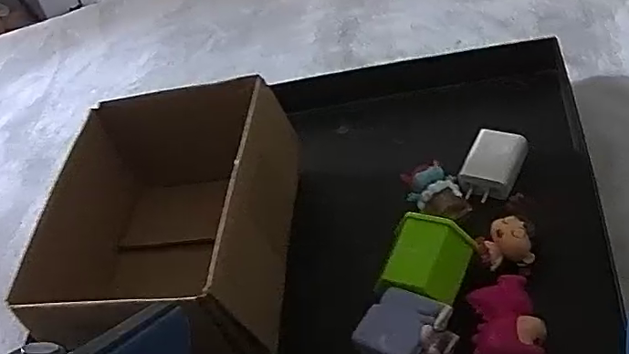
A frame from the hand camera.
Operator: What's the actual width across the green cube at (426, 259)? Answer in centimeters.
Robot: 4.6
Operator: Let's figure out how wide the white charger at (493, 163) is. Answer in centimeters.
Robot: 3.8
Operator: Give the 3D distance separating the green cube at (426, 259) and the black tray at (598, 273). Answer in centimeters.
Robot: 10.5
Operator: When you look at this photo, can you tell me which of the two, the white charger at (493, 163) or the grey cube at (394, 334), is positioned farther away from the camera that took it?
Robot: white charger
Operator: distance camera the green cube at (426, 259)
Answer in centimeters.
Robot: 38.0
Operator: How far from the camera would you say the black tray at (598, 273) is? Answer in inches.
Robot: 15.4
